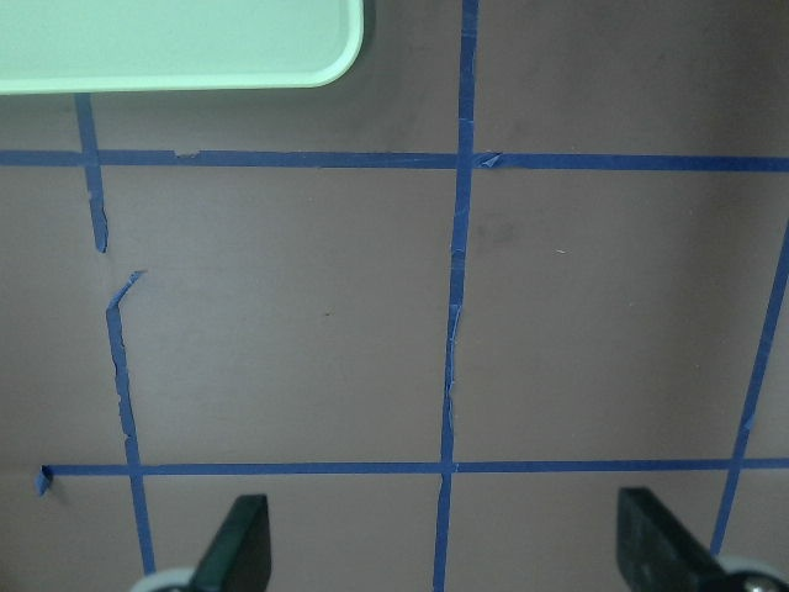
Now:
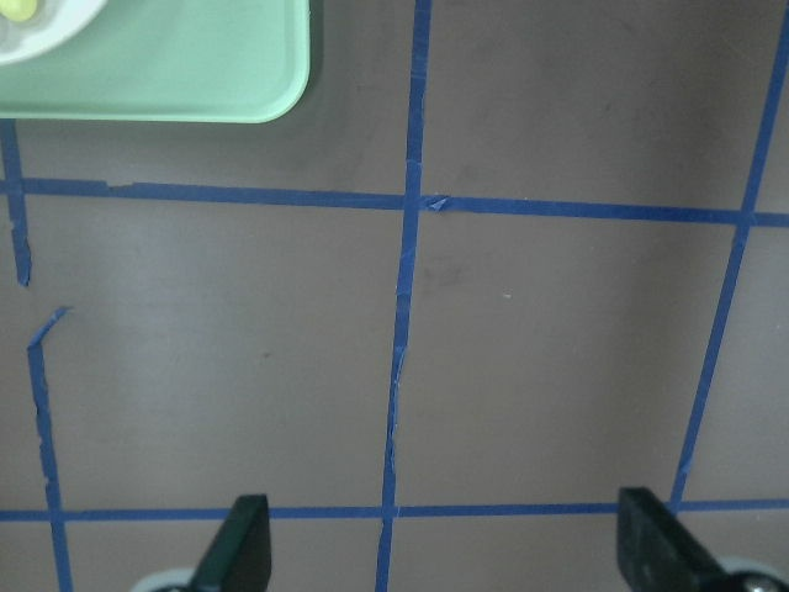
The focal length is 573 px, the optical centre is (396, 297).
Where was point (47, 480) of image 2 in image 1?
[126, 436]
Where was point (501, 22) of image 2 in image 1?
out of view
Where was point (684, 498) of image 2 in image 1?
[747, 456]
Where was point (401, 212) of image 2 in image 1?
[454, 171]
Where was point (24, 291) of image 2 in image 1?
[101, 257]
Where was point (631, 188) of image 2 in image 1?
[687, 137]
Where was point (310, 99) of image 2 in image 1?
[364, 61]
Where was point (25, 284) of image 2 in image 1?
[102, 250]
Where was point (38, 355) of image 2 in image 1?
[116, 318]
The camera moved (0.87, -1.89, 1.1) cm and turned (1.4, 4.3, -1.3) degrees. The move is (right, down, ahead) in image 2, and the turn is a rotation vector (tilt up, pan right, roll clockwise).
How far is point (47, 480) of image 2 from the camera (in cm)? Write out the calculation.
Same point in image 1: (126, 436)
Lens distortion: small
Without the rotation = (126, 436) rotated by (-1.4, -4.3, 1.3) degrees = (66, 450)
Disparity in y = 450 − 480 = -30 px
Pixels from centre = 450 − 297 = 153 px
Depth = (focal length × move down − pixels from centre × move ahead) / disparity = (573 × (-1.89) − 153 × 1.1) / (-30) = (-1082.97 − 168.3) / (-30) = -1251.27 / (-30) = 41.7 cm
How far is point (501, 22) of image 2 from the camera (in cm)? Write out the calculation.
Same point in image 1: out of view, so can't triangulate
Depth by eye ≈ 34.5 cm
